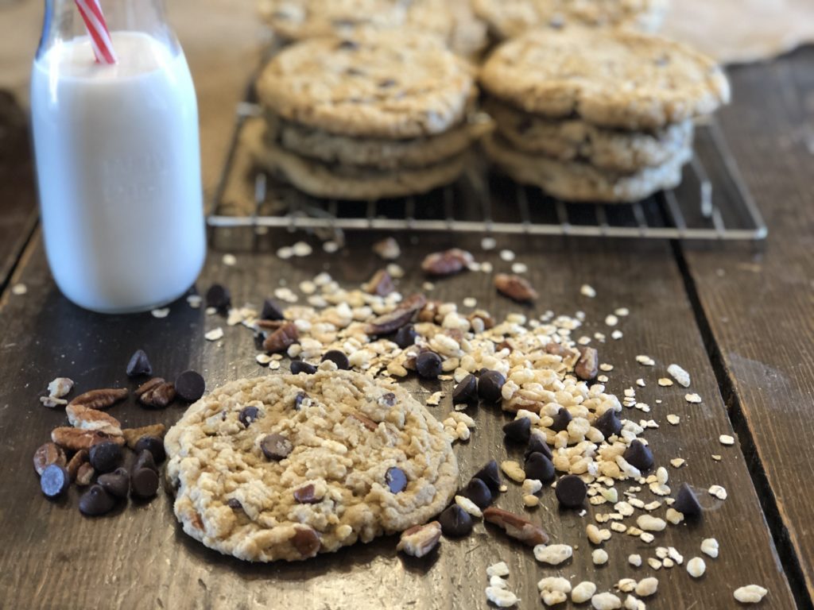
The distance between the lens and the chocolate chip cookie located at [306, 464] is 18.7 inches.
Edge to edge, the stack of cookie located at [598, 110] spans 4.0 inches.
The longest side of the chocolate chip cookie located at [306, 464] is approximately 3.7 inches.
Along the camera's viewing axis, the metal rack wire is 25.5 inches out.
